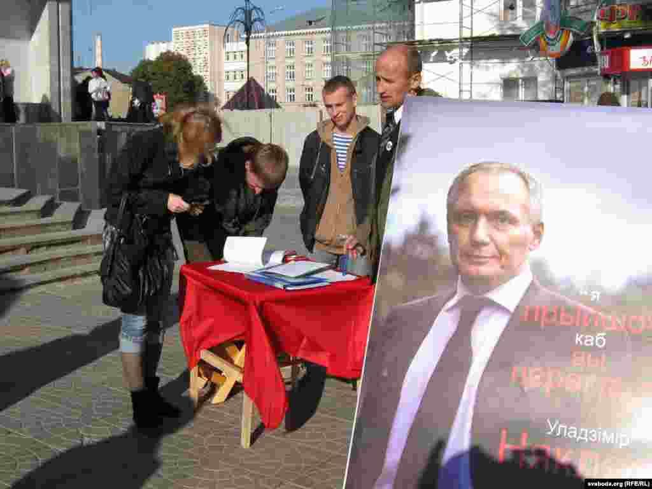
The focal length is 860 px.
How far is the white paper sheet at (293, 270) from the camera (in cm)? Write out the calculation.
Opposite edges: (259, 273), (325, 262)
Real size ≈ 35.3 cm
Apparent size = sqrt((325 - 259)^2 + (273 - 262)^2) = 67 px
Distance = focal length * real size / apparent size = 860 * 35.3 / 67 = 453.1 cm
